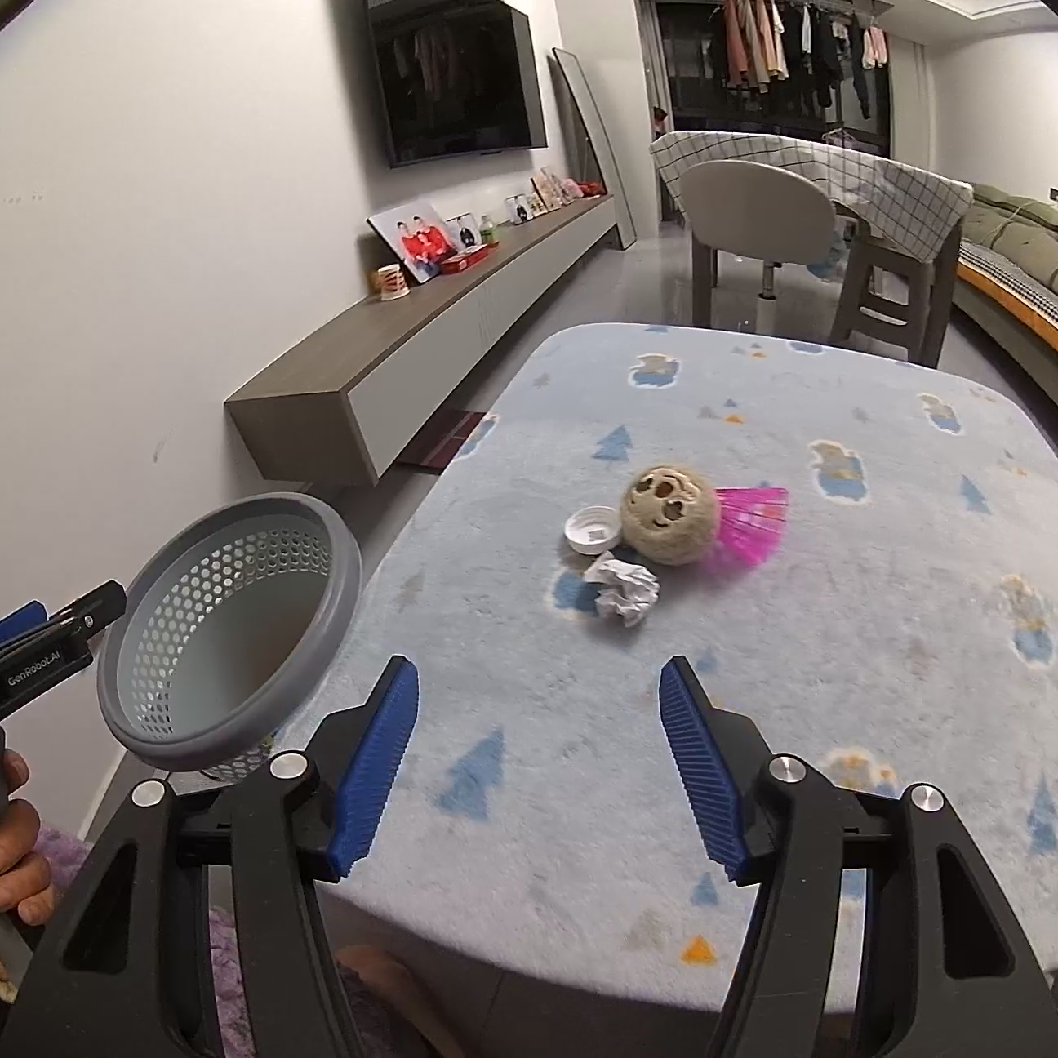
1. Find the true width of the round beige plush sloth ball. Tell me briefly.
Something like 2.5 inches.
